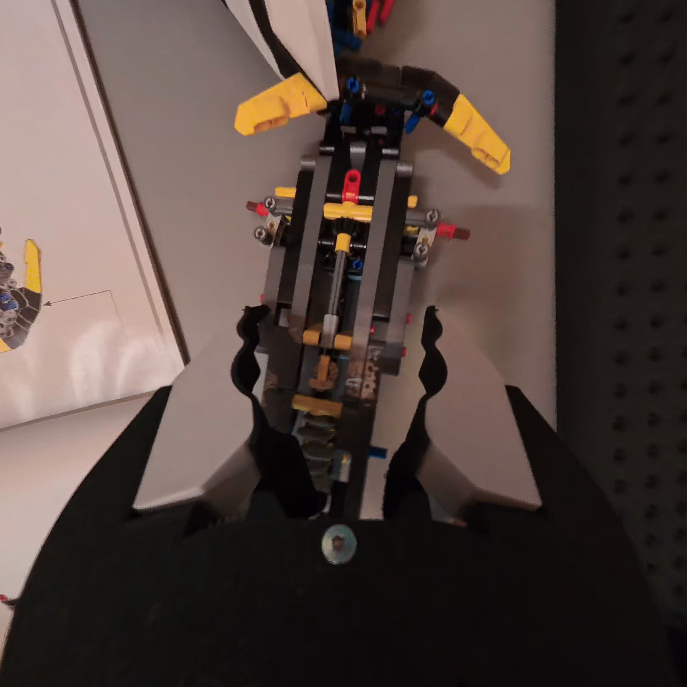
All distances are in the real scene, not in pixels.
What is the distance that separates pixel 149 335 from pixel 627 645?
0.201 meters

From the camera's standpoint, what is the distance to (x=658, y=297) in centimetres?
17.9

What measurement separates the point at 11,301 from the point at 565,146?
1.082 feet

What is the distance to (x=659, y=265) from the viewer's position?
17.6 centimetres

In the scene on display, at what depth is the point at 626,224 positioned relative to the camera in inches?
6.77

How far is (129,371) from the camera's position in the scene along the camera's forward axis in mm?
164

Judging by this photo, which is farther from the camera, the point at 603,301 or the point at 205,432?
the point at 603,301

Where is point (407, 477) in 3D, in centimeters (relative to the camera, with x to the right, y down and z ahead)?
(4.3, 9.0, 19.4)

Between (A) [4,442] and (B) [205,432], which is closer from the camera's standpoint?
(B) [205,432]

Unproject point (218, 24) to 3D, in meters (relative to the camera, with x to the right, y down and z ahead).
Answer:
(-0.067, -0.172, 0.155)

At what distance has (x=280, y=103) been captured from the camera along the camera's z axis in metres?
0.112

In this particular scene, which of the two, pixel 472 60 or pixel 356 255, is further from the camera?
pixel 472 60

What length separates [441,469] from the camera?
6.7 centimetres

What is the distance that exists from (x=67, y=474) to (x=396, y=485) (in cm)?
18.0

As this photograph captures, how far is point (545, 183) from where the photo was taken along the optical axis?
18.5 centimetres

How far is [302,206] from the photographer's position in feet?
0.451

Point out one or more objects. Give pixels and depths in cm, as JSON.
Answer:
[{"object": "chassis", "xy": [334, 260], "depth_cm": 13.9}, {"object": "instruction booklet", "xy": [74, 230], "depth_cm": 15.5}]

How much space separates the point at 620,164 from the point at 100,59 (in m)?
0.293
